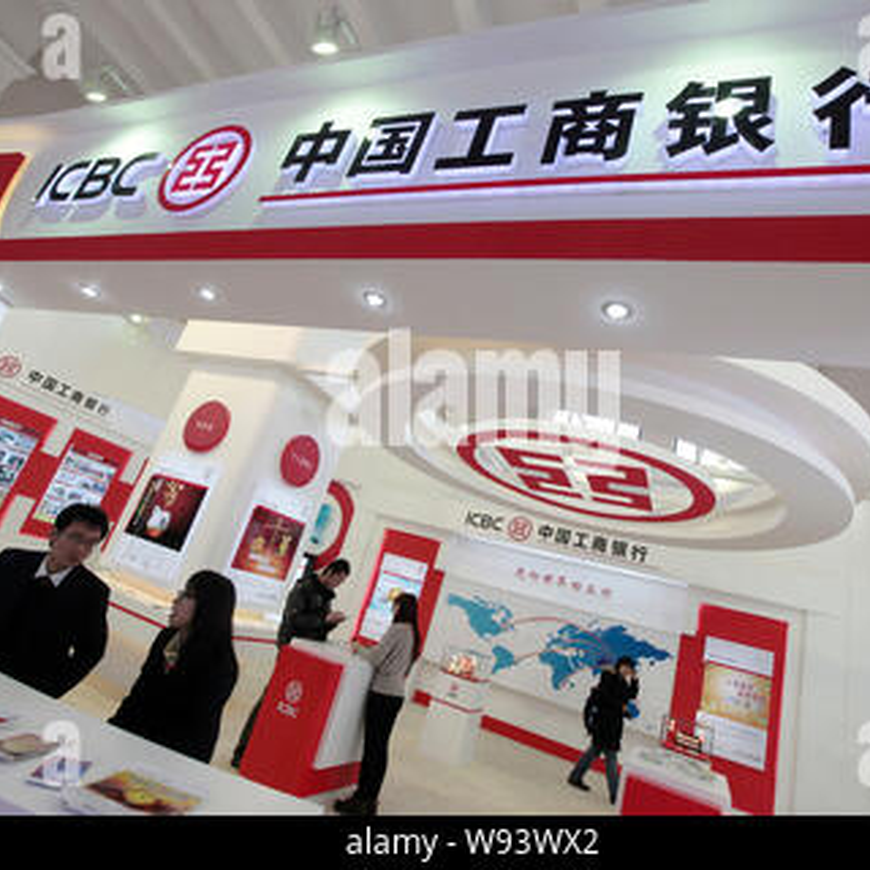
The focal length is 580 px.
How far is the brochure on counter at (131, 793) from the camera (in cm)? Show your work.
Endpoints: (62, 794), (198, 798)
Real size ~ 33.1 cm
Size in the image = sqrt((198 - 62)**2 + (798 - 794)**2) = 136 px
Distance = focal length * real size / size in the image = 580 * 33.1 / 136 = 141.2 cm
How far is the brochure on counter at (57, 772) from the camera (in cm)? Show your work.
Endpoints: (26, 780), (90, 766)
Real size ~ 16.1 cm
Size in the image = sqrt((90 - 26)**2 + (780 - 766)**2) = 66 px
Distance = focal length * real size / size in the image = 580 * 16.1 / 66 = 141.5 cm
